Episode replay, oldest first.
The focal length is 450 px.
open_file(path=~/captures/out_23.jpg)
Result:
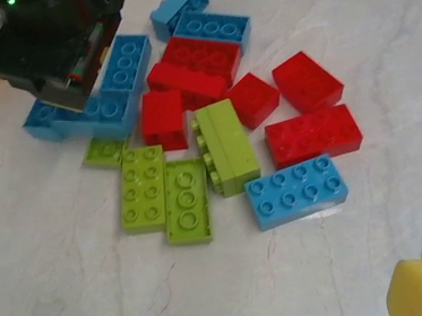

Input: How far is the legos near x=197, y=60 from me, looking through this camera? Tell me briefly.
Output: Estimated at 37.7cm.
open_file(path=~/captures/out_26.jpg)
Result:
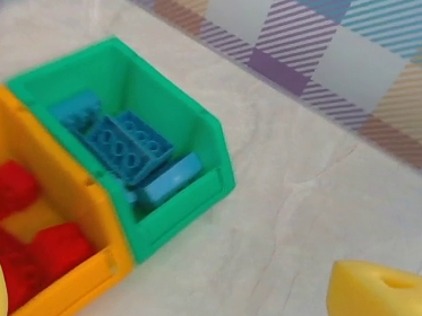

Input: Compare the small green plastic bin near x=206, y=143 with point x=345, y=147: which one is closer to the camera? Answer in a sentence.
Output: It looks like the small green plastic bin near x=206, y=143 is nearer.
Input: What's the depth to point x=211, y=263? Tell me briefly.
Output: 38.7cm.
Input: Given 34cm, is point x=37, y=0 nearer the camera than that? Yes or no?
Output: no
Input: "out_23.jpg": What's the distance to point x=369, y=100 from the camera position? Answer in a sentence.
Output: The depth is 36.4cm.
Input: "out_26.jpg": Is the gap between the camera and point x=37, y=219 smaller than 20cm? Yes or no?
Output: no
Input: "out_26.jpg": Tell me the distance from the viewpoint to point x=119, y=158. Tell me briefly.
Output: Approximately 38.9cm.
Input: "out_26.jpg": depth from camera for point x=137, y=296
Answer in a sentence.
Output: That's 35.3cm.
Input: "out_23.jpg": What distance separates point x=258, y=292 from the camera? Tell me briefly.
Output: Maybe 30.7cm.
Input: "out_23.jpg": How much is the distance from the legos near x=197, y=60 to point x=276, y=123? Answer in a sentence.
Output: I'd say 9.1cm.
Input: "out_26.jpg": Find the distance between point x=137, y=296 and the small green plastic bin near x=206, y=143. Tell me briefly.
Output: Close to 13.8cm.
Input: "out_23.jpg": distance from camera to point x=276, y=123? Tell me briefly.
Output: Maybe 34.1cm.
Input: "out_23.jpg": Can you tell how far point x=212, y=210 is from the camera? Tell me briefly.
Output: Roughly 33.6cm from the viewpoint.
